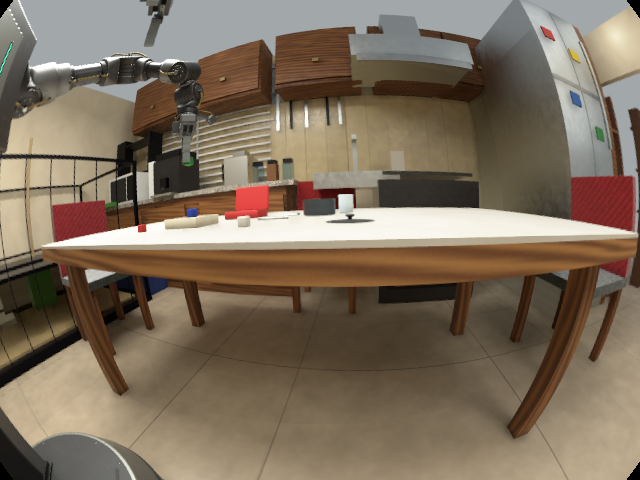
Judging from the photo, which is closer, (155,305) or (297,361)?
(297,361)

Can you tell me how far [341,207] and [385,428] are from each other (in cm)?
85.6

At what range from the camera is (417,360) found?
3.308ft

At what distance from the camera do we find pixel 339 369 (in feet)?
3.329

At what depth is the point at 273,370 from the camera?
1.016 meters

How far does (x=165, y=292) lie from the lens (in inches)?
79.03

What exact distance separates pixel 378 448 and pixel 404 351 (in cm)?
61.7

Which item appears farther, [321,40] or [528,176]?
[321,40]

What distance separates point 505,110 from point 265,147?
2484 millimetres

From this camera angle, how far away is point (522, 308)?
0.904 metres

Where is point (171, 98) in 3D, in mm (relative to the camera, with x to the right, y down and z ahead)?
(-1792, -1708, 2071)

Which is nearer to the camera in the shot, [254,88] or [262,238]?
[262,238]

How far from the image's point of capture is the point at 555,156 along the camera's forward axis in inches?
36.88

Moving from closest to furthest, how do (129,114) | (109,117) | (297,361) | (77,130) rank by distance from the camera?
1. (297,361)
2. (77,130)
3. (109,117)
4. (129,114)

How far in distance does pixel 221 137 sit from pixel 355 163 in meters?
1.667

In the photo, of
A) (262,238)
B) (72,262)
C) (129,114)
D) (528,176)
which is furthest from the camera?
(129,114)

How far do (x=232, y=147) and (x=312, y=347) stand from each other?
7.628 ft

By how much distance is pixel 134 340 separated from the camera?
1119mm

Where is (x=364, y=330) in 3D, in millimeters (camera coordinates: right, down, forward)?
(276, 560, 1362)

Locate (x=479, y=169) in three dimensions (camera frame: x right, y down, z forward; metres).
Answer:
(1.761, -0.778, 2.095)

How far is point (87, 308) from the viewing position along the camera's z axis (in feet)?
1.951

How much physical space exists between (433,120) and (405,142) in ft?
1.449

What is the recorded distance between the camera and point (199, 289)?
6.874ft
